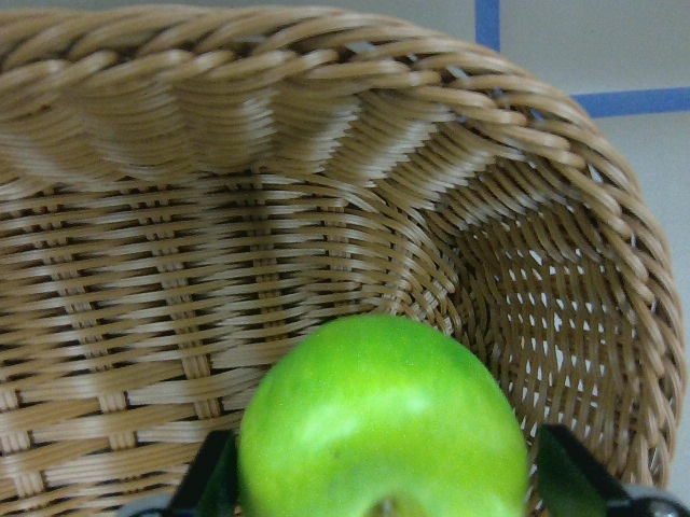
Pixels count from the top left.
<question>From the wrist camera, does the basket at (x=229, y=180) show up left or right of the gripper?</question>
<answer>left</answer>
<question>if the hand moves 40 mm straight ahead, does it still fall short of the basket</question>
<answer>no</answer>
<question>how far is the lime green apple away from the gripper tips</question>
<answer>35 mm</answer>
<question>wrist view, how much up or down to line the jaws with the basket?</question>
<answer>up: 83 mm</answer>
